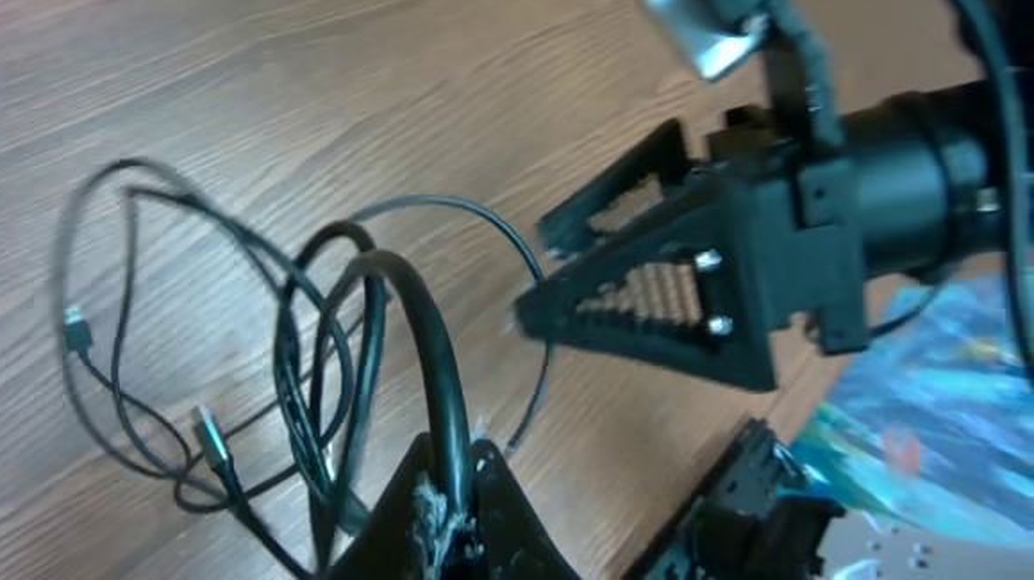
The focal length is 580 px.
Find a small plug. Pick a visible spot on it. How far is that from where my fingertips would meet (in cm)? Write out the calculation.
Where the fingertips would meet: pixel (458, 464), depth ≈ 9.5 cm
Small plug: pixel (206, 430), depth ≈ 42.5 cm
Forward = object depth - fingertip depth = 42.5 - 9.5 = 33.0 cm
Right of the fingertips ≈ -18.9 cm
Down from the fingertips ≈ 9.2 cm
Straight-line distance = sqrt(forward^2 + right^2 + down^2) = sqrt(33.0^2 + (-18.9)^2 + 9.2^2) = 39.1 cm
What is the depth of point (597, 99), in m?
0.654
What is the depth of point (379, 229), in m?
0.514
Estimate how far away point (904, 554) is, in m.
0.376
